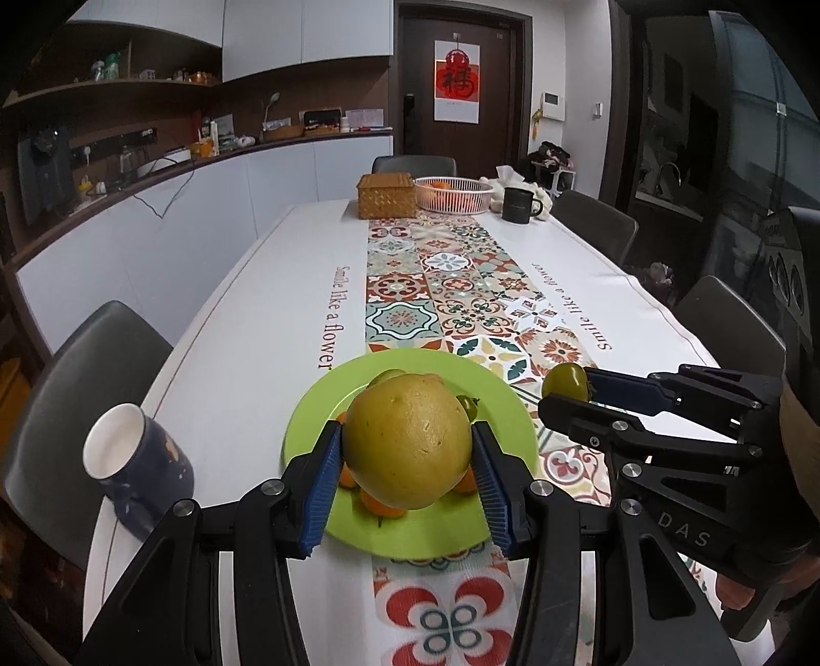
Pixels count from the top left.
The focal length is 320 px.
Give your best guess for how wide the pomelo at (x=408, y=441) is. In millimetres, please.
45 millimetres
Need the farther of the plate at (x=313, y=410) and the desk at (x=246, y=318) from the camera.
the desk
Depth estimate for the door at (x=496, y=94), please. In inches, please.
66.4 inches
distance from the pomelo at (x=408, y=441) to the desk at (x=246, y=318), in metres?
0.430 metres
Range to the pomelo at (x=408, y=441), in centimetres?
9.3 centimetres
